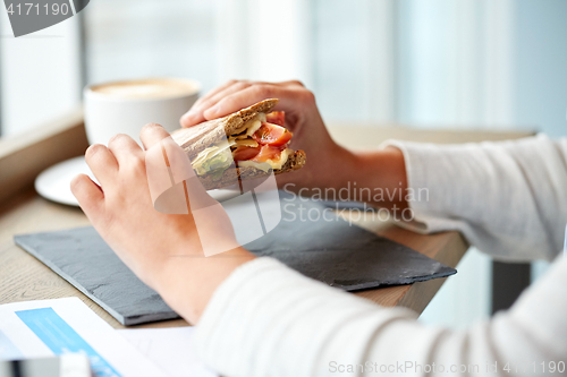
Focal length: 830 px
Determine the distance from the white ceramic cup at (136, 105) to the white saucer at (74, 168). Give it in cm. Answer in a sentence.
That's roughly 9.8 cm.
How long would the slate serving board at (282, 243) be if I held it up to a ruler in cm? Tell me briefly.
Around 28.5 cm, longest side.
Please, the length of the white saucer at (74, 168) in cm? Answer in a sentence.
It measures roughly 16.5 cm.
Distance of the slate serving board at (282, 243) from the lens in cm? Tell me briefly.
Around 57.8 cm.
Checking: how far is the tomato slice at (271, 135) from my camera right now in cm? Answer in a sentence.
I'd estimate 55.2 cm.
